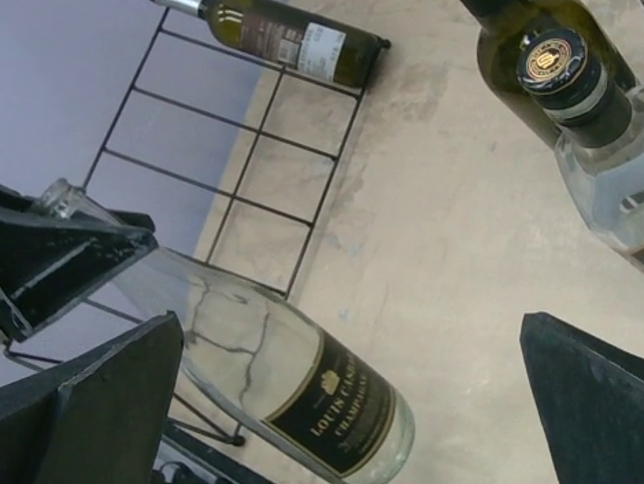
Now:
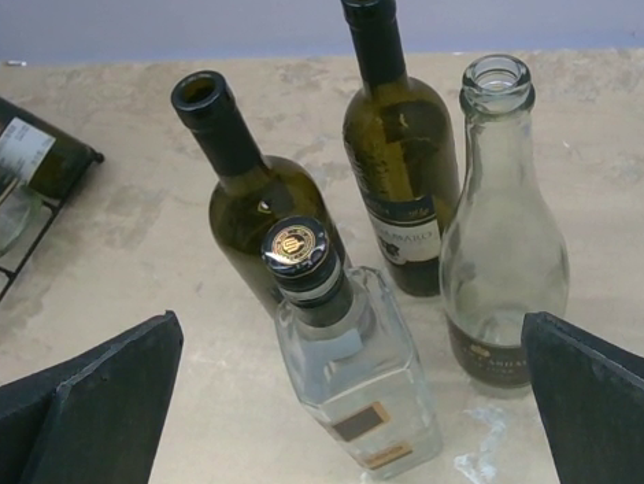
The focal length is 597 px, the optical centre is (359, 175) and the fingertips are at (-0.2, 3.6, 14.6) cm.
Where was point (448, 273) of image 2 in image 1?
out of view
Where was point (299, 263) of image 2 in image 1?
[556, 77]
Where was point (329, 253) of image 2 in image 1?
[589, 62]
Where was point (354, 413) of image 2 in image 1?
out of view
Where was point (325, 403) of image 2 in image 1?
[617, 229]
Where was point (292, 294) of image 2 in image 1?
[556, 112]
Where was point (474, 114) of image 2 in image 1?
out of view
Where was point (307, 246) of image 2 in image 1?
[563, 57]
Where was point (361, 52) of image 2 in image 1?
out of view
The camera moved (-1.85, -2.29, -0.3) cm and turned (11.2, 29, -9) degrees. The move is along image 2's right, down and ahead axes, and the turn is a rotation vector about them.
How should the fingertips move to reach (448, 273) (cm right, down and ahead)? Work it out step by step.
Match in image 1: out of view, so can't triangulate
Depth by eye ~ 37.3 cm
Right of the camera = (x - centre x) * depth / focal length = (448 - 359) * 37.3 / 597 = 5.6 cm
Down from the camera = (y - centre y) * depth / focal length = (273 - 175) * 37.3 / 597 = 6.1 cm
From the fingertips = (right, down, depth) - fingertips = (5.6, 6.1, 37.3) - (-0.2, 3.6, 14.6) = (5.8, 2.5, 22.7) cm
Would closing now pinch that exact spot? no
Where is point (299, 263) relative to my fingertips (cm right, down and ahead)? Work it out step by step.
Match in image 1: (556, 77)
Lens distortion: small
With the camera's turn undone = (556, 77) rotated by (-11.2, -29, 9) degrees = (249, 205)
Shift in y = 205 - 263 = -58 px
Pixels from centre = 205 - 175 = 30 px
Depth = (focal length * move down - pixels from centre * move ahead) / shift = (597 * (-2.29) - 30 * (-0.3)) / (-58) = (-1367.13 - (-9)) / (-58) = -1358.13 / (-58) = 23.4 cm
Right of the camera = (x - centre x) * depth / focal length = (299 - 359) * 23.4 / 597 = -2.4 cm
Down from the camera = (y - centre y) * depth / focal length = (263 - 175) * 23.4 / 597 = 3.4 cm
From the fingertips = (right, down, depth) - fingertips = (-2.4, 3.4, 23.4) - (-0.2, 3.6, 14.6) = (-2.2, -0.2, 8.8) cm
Would closing now pinch that exact spot? no
